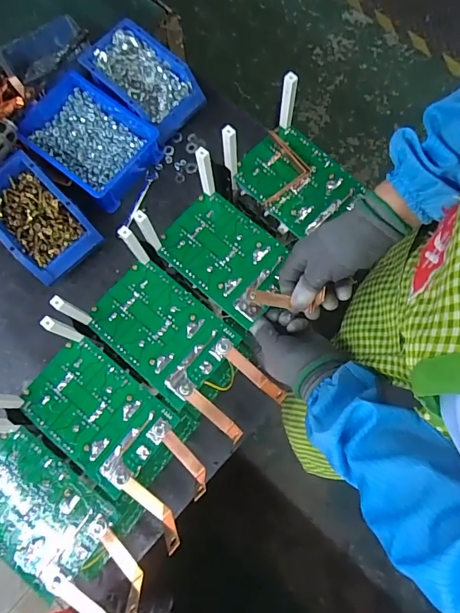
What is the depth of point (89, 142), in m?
0.650
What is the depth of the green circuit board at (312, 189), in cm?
53.7
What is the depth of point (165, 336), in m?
0.498
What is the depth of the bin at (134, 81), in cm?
68.8
